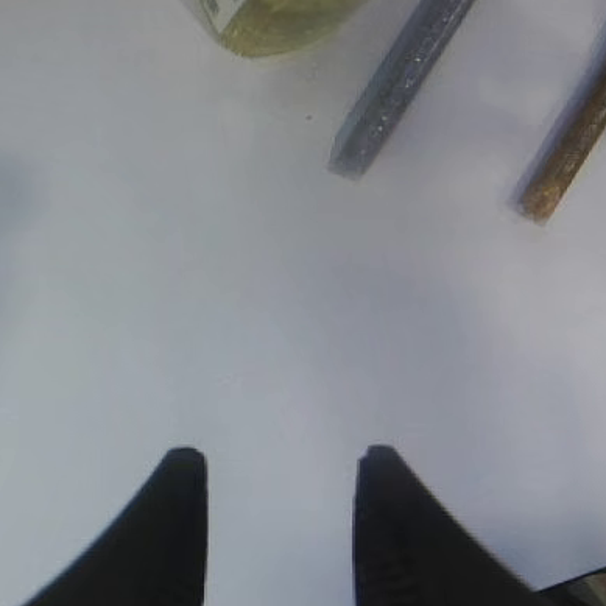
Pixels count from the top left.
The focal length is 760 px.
What's the planar correction from the current tool axis to the silver glue pen @ <446, 3>, in inches? Format: JSON Count right and down as positive. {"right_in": 2.7, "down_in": -2.8}
How far sideways must you move the gripper to be aligned with the gold glue pen @ <546, 190>, in inches? Format: JSON Count right as positive. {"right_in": 4.6}
What's the distance to the gold glue pen @ <546, 190> from the camera position, in inches? Format: JSON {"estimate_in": 13.3}
